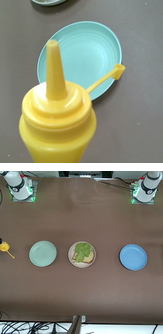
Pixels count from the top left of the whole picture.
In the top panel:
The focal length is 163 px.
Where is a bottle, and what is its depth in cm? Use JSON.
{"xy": [57, 121], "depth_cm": 7.9}
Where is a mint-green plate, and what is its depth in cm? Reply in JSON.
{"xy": [82, 54], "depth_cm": 38.4}
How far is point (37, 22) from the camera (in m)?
0.466
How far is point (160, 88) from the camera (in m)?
0.312
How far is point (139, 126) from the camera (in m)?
0.311
